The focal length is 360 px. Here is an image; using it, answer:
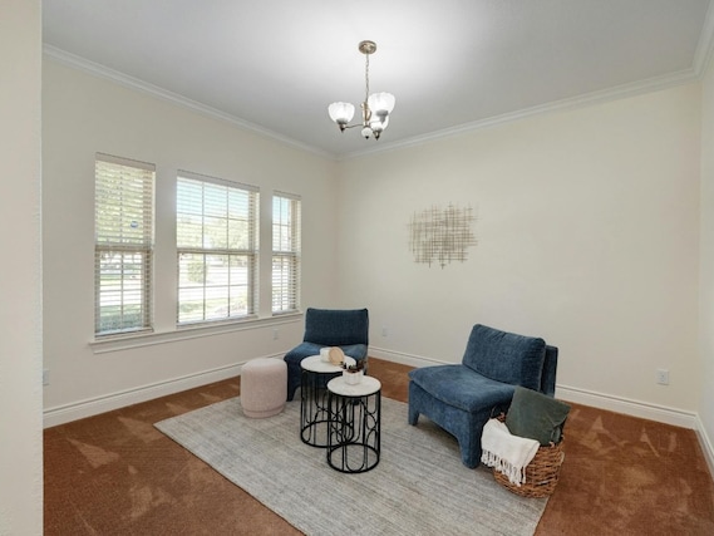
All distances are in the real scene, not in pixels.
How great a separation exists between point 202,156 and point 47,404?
8.10 feet

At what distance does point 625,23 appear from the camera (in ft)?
7.13

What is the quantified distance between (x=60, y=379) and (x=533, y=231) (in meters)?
4.27

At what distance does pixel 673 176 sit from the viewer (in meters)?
2.76

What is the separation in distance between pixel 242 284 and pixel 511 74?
133 inches

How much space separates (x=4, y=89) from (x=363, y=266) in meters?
4.26

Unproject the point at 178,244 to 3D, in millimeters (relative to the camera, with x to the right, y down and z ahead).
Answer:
(-1733, -233, 3561)

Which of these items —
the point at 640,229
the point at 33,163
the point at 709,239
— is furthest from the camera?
the point at 640,229

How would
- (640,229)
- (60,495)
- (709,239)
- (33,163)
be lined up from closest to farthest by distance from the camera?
(33,163), (60,495), (709,239), (640,229)

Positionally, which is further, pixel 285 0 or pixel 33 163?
pixel 285 0

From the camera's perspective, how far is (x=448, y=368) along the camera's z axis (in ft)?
9.39

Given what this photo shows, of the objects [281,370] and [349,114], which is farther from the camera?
[281,370]

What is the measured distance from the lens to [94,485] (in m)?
2.09

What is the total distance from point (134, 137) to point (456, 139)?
10.5 feet

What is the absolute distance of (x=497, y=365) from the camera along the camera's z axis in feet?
8.61

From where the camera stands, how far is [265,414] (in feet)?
9.61

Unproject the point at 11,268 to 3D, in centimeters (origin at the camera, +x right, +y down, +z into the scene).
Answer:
(-71, 0, 77)

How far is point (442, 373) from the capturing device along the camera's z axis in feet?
8.97

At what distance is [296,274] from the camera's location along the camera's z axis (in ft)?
15.5

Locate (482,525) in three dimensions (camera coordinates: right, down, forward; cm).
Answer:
(63, 128, 174)

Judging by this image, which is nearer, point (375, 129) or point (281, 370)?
point (375, 129)

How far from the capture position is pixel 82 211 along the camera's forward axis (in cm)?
295

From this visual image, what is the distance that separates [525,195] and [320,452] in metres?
2.99
